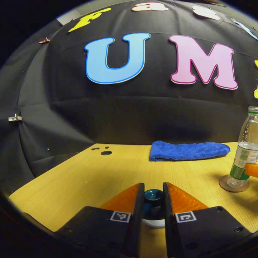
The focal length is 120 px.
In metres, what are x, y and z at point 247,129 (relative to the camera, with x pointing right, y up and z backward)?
(0.238, 0.000, -0.135)

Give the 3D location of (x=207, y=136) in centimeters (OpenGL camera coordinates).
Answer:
(38.5, -4.2, -46.5)

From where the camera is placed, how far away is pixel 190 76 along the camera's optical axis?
0.385 metres

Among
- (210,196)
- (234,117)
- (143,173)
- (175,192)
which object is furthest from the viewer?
(234,117)

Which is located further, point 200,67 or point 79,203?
point 200,67

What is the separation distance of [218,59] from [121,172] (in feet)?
2.249

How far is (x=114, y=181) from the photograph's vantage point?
29.6 cm

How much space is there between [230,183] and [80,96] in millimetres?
707

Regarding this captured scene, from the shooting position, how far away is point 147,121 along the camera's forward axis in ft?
1.697

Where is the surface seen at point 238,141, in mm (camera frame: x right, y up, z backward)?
(236, -32, -160)

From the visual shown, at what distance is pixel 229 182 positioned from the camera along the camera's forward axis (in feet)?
0.541

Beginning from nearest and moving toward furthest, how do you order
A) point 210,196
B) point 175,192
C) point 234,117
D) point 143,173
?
point 175,192 → point 210,196 → point 143,173 → point 234,117

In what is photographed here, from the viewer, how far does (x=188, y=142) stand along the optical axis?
19.86 inches

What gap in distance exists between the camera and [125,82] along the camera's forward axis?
1.541 feet

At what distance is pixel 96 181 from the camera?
294 millimetres

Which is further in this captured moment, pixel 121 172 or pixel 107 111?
pixel 107 111

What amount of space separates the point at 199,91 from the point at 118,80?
0.363 metres

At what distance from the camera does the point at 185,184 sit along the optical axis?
0.240 metres

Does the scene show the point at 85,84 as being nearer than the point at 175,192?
No

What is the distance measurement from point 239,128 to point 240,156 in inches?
16.64

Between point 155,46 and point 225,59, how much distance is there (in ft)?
1.151

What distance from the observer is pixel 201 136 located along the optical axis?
0.474 m

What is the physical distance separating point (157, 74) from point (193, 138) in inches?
15.04
